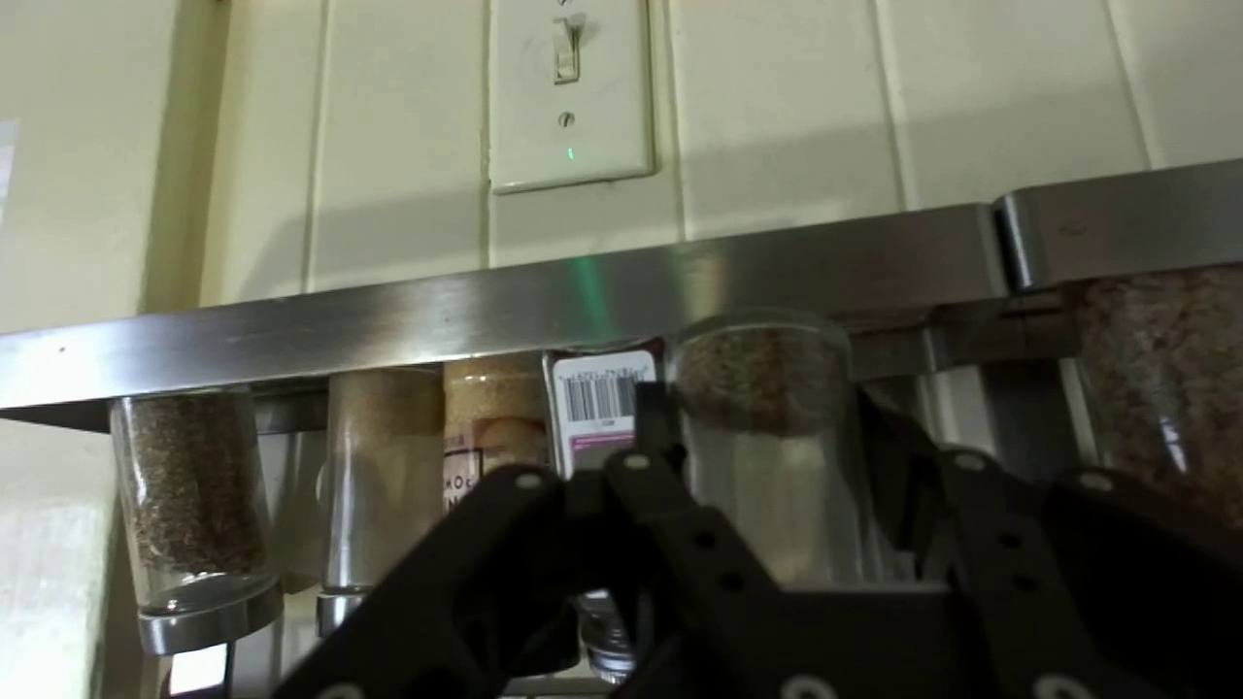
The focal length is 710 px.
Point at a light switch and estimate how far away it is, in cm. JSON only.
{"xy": [571, 81], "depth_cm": 30.0}
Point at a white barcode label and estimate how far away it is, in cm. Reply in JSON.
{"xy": [593, 380], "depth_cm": 20.3}
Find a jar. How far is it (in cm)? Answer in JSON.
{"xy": [183, 435], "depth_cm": 23.7}
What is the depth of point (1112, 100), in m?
0.258
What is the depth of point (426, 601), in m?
0.090
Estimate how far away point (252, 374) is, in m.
0.204
